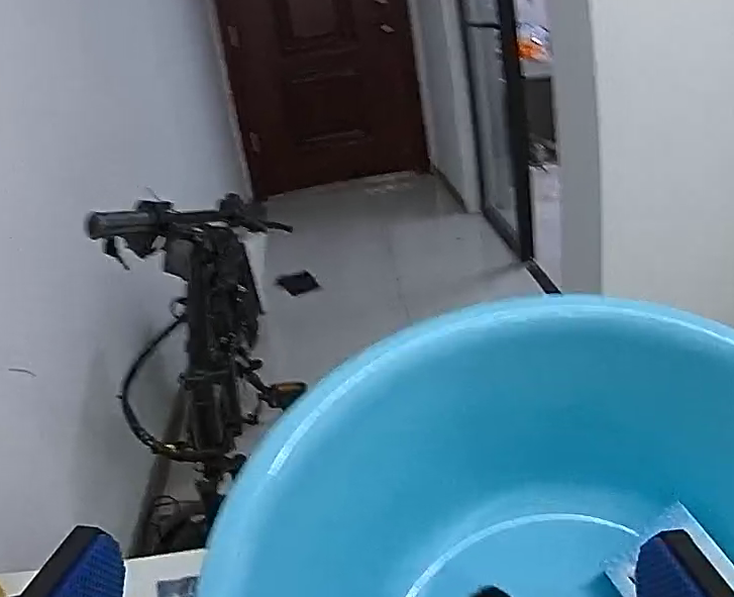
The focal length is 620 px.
Of the spot at pixel [465, 20] and the spot at pixel [448, 223], which sits deeper in the scene? -> the spot at pixel [448, 223]
What depth does the camera see the spot at pixel [658, 321] at? Round it. -> 29 centimetres
how far between the spot at pixel [658, 321] and the spot at pixel [24, 424]
Round it. -> 109 centimetres
